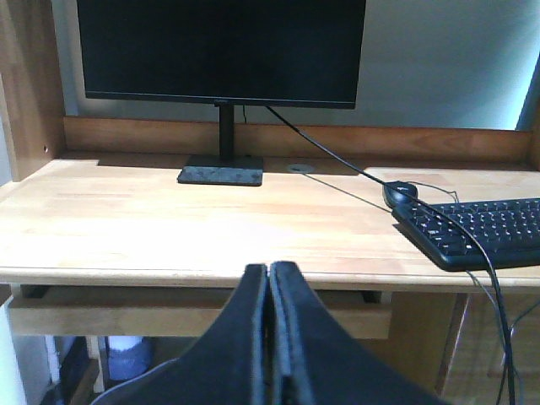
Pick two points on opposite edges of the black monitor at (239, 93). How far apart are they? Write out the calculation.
Physical size ≈ 53.7 cm
Edges: (85, 93), (356, 93)
Size in the image = 356 - 85 = 271 px
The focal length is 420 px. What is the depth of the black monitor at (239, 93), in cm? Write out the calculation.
Distance from the camera = focal length · physical size / size in the image = 420 · 53.7 / 271 = 83.2 cm
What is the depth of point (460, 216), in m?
0.68
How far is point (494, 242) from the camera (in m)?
0.61
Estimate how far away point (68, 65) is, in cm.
99.9
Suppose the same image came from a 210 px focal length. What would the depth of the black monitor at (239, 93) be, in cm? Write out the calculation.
Distance from the camera = focal length · physical size / size in the image = 210 · 53.7 / 271 = 41.6 cm
